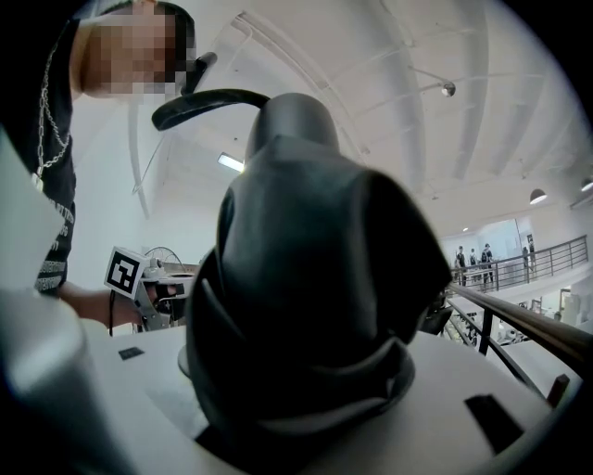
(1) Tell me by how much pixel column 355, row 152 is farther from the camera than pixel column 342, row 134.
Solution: 1.0 ft
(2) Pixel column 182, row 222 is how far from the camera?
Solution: 6.1 ft
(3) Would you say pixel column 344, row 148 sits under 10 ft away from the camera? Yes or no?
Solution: Yes
